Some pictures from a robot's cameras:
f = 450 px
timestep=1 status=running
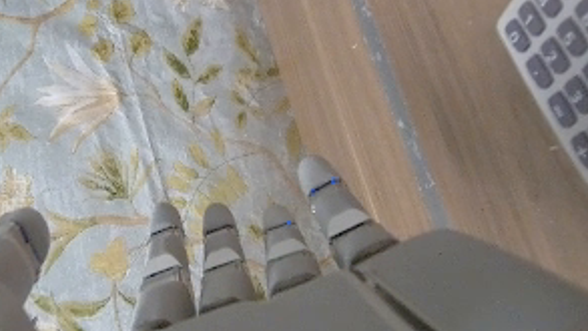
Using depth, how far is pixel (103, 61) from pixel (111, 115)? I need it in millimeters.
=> 66 millimetres
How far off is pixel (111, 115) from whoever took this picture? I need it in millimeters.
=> 473 millimetres
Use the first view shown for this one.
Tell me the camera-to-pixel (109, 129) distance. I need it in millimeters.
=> 468 millimetres
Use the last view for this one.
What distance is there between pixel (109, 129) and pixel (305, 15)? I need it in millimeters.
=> 235 millimetres
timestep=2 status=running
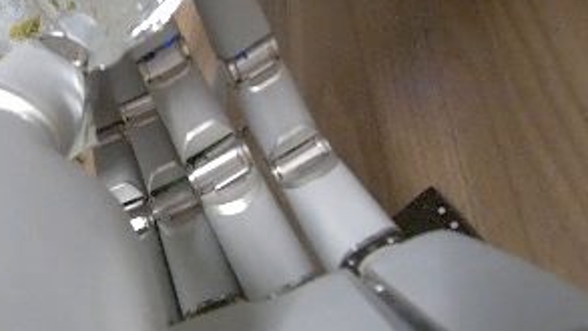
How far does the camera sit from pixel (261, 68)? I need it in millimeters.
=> 108 millimetres
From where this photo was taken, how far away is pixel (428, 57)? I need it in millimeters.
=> 265 millimetres
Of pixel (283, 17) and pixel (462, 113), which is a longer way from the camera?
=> Pixel (283, 17)
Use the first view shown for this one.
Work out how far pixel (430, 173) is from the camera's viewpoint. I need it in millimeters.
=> 263 millimetres
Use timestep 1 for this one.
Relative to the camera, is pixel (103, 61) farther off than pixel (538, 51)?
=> Yes
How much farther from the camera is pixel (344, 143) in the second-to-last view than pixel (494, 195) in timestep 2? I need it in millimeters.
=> 169 millimetres
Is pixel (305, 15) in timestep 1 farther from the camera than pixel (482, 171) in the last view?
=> Yes
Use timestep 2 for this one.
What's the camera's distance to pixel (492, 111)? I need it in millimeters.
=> 230 millimetres
